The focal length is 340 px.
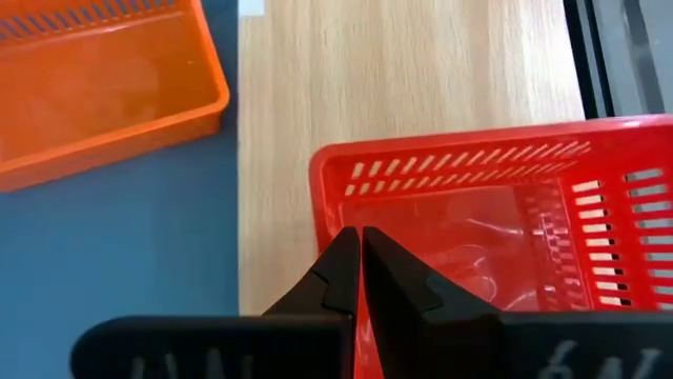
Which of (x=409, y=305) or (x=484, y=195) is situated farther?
(x=484, y=195)

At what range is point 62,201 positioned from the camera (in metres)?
0.196

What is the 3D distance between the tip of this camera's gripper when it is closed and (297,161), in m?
0.080

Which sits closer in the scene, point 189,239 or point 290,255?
point 290,255

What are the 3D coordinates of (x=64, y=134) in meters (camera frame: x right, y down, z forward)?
(-0.161, -0.032, 0.202)

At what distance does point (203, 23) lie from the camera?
0.176 metres

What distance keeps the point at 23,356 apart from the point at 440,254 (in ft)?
0.744

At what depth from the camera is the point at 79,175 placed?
199mm

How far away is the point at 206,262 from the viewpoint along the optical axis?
0.656 ft

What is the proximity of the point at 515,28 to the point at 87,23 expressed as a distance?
0.872 ft

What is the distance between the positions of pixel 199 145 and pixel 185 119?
4.5cm

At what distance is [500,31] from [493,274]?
14.5cm

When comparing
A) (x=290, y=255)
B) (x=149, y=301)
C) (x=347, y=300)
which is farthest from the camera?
(x=149, y=301)

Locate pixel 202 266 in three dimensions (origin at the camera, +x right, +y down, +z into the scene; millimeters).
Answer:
(-77, 46, 199)

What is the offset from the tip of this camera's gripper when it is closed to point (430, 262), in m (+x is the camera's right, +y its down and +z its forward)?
(0.038, 0.020, 0.064)

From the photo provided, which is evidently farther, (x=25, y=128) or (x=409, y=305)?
(x=25, y=128)

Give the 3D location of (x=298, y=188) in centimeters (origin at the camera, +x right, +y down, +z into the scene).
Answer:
(-1.9, 0.1, 17.5)

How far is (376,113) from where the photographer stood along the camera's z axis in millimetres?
188

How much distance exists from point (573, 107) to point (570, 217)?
0.228ft

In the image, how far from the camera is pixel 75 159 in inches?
6.74

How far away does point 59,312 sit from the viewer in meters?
0.187

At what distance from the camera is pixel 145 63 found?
8.43 inches

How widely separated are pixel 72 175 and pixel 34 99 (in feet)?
0.172

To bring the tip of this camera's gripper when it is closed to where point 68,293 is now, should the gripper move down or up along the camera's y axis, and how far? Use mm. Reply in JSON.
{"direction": "down", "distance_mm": 40}

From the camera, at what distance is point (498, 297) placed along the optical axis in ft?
0.570

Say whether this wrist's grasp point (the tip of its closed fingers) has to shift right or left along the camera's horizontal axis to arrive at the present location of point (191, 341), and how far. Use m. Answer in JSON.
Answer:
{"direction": "left", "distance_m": 0.025}

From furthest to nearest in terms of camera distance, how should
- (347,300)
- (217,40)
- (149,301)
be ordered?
1. (217,40)
2. (149,301)
3. (347,300)
